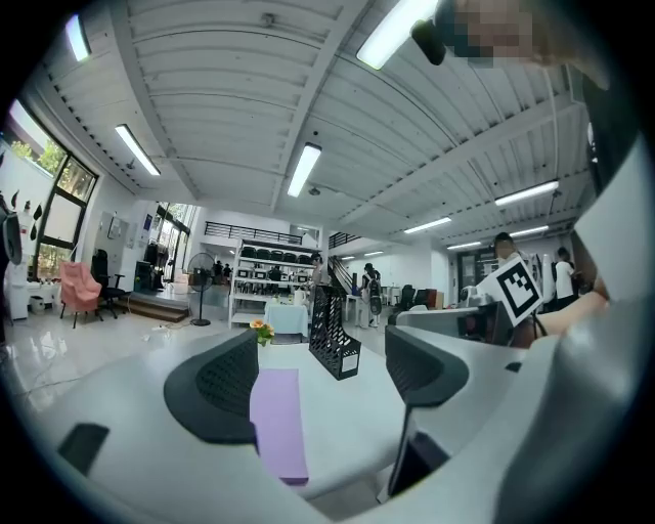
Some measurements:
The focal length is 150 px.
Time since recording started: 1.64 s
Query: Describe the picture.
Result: A wide fisheye view shows a white table with a black file holder and a flat purple item, in a bright, spacious room with shelves, chairs, a fan and several people.
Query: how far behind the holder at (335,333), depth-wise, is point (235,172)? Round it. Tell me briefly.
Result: Point (235,172) is farther by 1.7m.
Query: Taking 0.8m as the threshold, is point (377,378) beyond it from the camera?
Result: No
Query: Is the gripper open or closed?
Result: It is open.
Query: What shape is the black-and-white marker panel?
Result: The marker panel is square.
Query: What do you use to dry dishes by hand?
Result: A dish towel
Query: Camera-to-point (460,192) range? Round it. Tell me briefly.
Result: 2.3m from the camera.
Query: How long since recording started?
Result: It has been 1.64 s since recording started.
